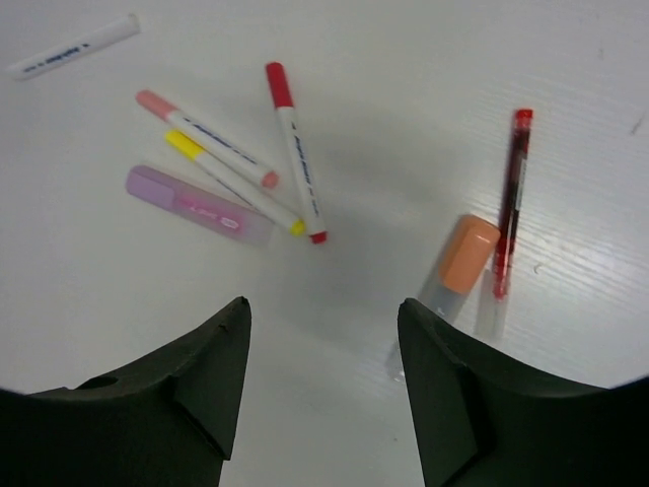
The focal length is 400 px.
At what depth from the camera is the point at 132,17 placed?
0.287m

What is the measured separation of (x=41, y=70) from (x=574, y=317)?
16.76 inches

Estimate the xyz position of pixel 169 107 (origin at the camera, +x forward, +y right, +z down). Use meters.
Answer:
(0.285, -0.116, -0.102)

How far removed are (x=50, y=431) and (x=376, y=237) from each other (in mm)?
227

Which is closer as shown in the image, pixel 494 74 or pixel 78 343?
pixel 494 74

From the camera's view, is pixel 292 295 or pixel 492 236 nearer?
pixel 492 236

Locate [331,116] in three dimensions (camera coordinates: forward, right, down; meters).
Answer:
(0.260, 0.000, -0.086)

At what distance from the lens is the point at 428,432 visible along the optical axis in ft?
0.347

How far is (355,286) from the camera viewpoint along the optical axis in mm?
270

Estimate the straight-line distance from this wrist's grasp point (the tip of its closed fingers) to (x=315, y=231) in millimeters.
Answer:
122

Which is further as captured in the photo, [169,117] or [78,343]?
[78,343]

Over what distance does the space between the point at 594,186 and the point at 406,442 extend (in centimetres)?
20.4

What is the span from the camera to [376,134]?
254 millimetres

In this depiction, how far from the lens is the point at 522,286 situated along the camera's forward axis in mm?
244

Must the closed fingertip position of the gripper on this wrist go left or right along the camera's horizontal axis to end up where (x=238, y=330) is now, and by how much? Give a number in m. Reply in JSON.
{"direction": "left", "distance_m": 0.027}

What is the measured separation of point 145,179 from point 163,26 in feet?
0.358

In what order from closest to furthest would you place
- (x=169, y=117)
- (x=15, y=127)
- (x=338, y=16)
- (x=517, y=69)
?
(x=517, y=69)
(x=338, y=16)
(x=169, y=117)
(x=15, y=127)

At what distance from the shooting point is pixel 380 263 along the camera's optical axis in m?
0.264

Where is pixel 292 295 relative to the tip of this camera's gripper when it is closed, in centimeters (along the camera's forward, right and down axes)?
(13.4, -2.5, 1.2)

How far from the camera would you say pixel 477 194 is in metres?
0.244

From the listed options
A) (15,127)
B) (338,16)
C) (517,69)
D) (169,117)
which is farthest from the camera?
(15,127)

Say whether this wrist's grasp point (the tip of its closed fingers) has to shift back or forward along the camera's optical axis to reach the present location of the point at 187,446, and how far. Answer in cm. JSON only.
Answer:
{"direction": "back", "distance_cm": 6.8}

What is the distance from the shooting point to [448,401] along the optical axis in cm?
8.7

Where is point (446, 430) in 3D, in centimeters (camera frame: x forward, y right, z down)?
(9.0, 2.6, 4.1)

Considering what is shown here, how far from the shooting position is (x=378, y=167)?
0.257 metres

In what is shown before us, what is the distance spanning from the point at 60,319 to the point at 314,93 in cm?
28.7

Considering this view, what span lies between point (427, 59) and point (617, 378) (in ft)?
0.737
